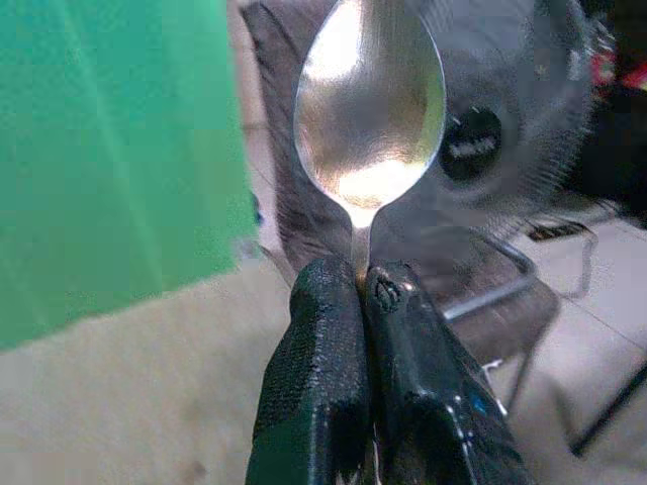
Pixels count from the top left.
Let me know the depth of the shiny metal spoon located at 369,112.
[1] 2.5 centimeters
[2] 5.4 centimeters
[3] 11.7 centimeters
=> [3]
Which of the two, the spot at 224,348 or the spot at 428,139, is further from the camera?
[1] the spot at 428,139
[2] the spot at 224,348
=> [2]
Does the spot at 273,307 appear deeper in the image than the spot at 16,250?
[1] Yes
[2] No
=> [1]
